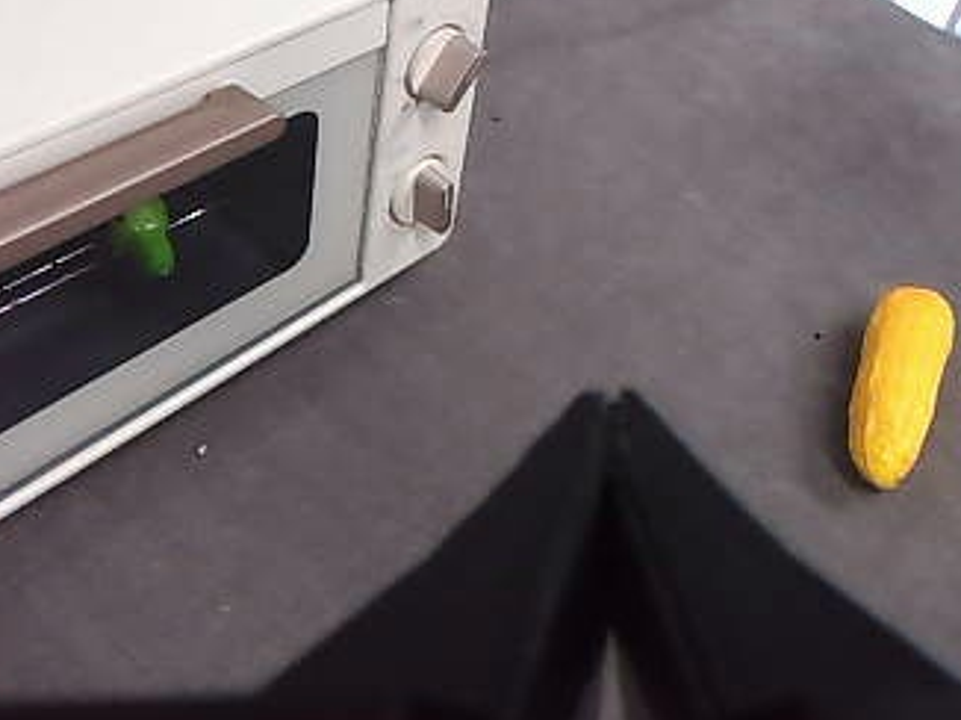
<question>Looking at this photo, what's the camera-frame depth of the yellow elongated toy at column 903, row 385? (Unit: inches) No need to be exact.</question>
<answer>From the lens, the yellow elongated toy at column 903, row 385 is about 26 inches away.</answer>
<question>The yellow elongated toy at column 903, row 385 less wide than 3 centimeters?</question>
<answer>no</answer>
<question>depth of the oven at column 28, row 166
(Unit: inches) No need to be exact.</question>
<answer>Relative to the camera, the oven at column 28, row 166 sits at a depth of 17 inches.</answer>
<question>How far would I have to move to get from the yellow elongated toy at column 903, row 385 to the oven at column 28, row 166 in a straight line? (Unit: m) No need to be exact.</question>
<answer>The distance of the yellow elongated toy at column 903, row 385 from the oven at column 28, row 166 is about 0.42 meters.</answer>
